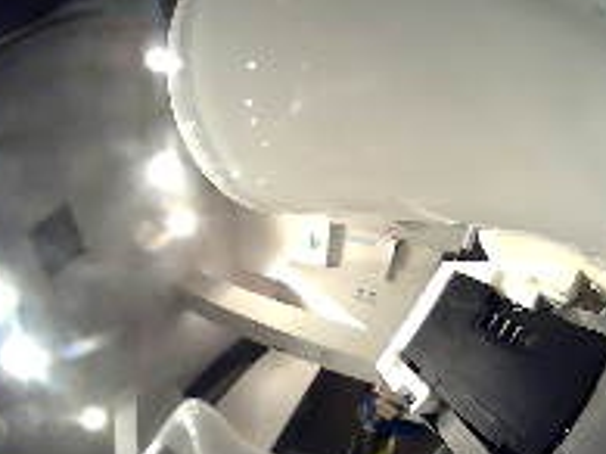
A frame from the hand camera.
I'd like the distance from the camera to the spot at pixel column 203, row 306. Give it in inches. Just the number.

133.6

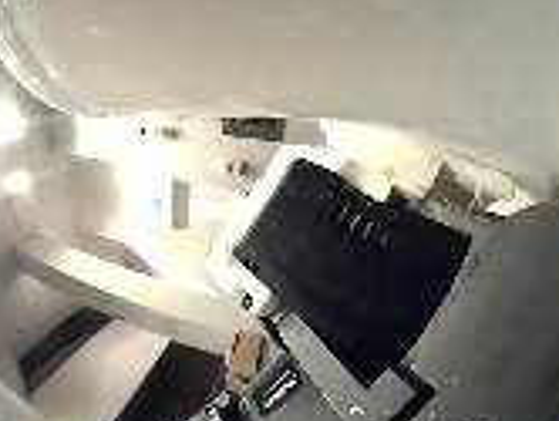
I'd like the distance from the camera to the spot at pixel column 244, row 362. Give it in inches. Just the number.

88.7

